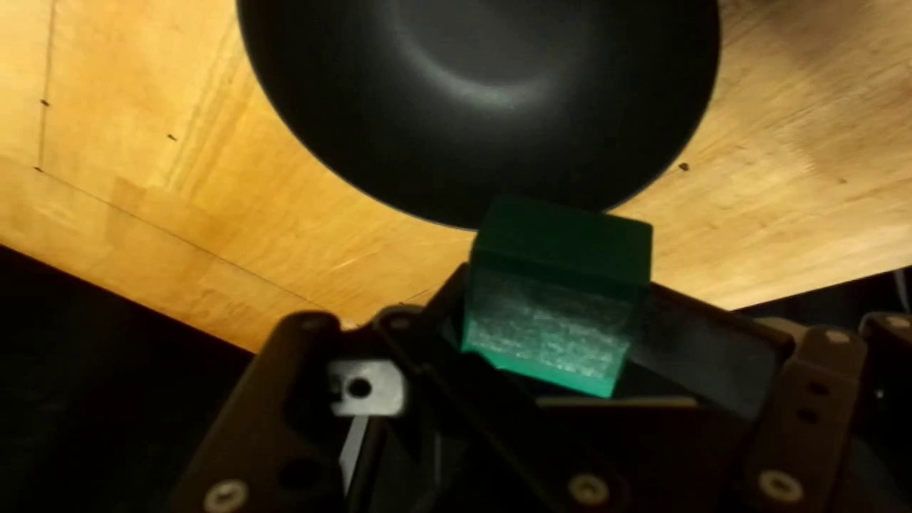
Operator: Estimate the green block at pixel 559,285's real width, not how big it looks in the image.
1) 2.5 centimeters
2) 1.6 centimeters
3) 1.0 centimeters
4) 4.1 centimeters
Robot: 4
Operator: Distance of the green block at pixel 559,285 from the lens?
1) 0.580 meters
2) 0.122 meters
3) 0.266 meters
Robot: 2
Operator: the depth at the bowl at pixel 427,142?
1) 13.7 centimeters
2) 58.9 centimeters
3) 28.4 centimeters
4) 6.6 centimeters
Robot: 3
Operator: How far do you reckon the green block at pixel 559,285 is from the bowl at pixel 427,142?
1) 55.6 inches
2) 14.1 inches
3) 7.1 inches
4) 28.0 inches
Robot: 3
